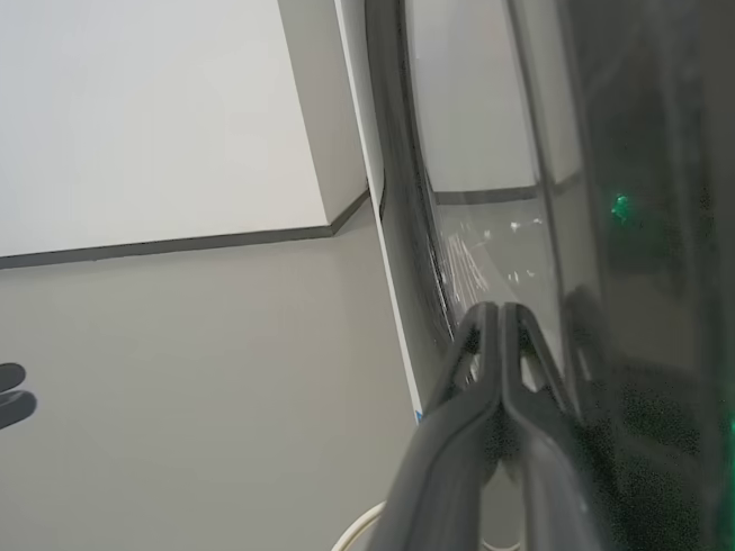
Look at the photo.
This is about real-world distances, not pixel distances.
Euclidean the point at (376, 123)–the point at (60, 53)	135cm
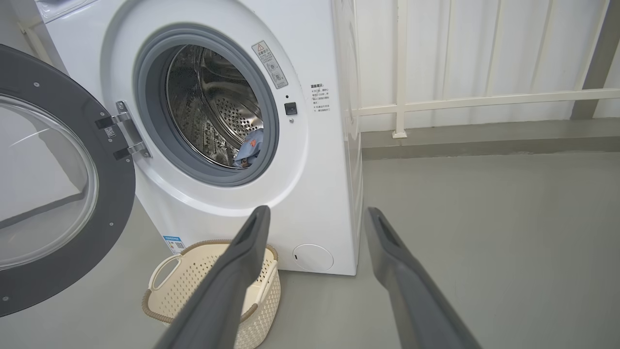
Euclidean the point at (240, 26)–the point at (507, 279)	74cm
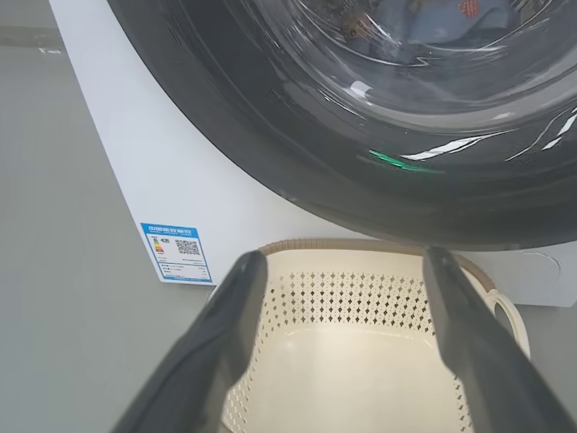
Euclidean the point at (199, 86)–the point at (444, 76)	21cm
